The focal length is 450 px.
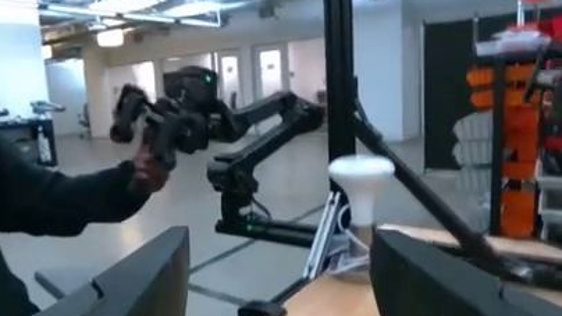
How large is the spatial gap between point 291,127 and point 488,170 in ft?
6.687

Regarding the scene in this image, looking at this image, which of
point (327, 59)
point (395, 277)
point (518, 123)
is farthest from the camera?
point (518, 123)

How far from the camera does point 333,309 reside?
0.579 metres

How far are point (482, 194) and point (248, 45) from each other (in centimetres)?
344.5

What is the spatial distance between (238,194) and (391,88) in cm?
470.3

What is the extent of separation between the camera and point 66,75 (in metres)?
4.891

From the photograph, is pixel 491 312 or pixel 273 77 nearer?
pixel 491 312

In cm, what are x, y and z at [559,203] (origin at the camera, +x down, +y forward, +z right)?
(21.5, 221.8, 128.6)

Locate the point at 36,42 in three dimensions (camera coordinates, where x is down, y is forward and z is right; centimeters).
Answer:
(-131.5, 485.0, -277.5)

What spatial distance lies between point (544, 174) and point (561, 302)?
75.94 inches

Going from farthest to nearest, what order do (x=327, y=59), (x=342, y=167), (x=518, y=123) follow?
(x=518, y=123)
(x=327, y=59)
(x=342, y=167)

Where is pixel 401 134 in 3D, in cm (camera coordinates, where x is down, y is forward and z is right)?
(-27.0, 536.5, 136.5)

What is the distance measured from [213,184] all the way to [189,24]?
4819 mm

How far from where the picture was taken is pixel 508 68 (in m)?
2.340

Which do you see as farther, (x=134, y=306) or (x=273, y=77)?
(x=273, y=77)

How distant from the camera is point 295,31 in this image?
17.312 feet

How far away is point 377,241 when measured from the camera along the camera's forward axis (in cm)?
10.4

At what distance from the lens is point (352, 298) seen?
1.995 feet

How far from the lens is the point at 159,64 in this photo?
209.33 inches

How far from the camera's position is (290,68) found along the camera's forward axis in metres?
5.310

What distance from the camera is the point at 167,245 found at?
0.090m

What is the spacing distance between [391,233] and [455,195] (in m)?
3.358

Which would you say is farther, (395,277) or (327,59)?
(327,59)
